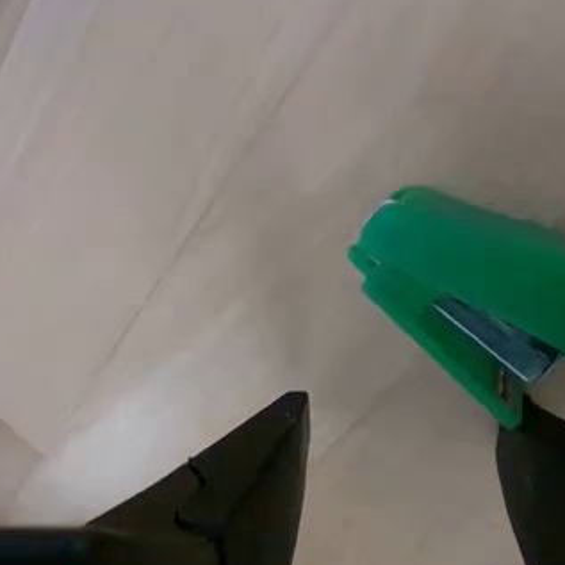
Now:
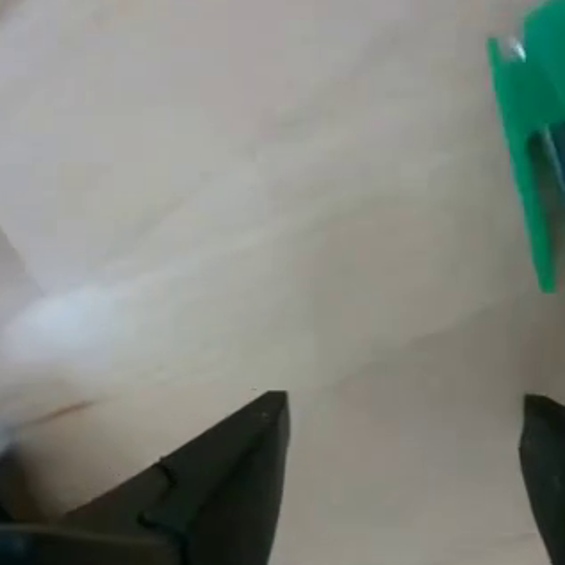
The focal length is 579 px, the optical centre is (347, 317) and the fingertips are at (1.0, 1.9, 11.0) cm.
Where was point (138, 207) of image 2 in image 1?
[92, 350]
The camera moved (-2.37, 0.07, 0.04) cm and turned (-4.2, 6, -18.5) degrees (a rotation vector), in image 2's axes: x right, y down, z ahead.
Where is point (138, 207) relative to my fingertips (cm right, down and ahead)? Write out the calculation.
Same point in image 1: (92, 350)
Lens distortion: small
Without the rotation = (92, 350) rotated by (4.2, -6, 18.5) degrees = (26, 211)
Shift in x = 26 - 138 = -112 px
Pixels from centre = 26 - 347 = -321 px
Depth = (focal length * move right - pixels from centre * move ahead) / shift = (579 * (-2.37) - (-321) * 0.04) / (-112) = (-1372.23 - (-12.84)) / (-112) = -1359.39 / (-112) = 12.1 cm
Right of the camera = (x - centre x) * depth / focal length = (138 - 347) * 12.1 / 579 = -4.4 cm
Down from the camera = (y - centre y) * depth / focal length = (207 - 317) * 12.1 / 579 = -2.3 cm
From the fingertips = (right, down, depth) - fingertips = (-4.4, -2.3, 12.1) - (1.0, 1.9, 11.0) = (-5.4, -4.2, 1.1) cm
Would the fingertips close on that exact spot? no
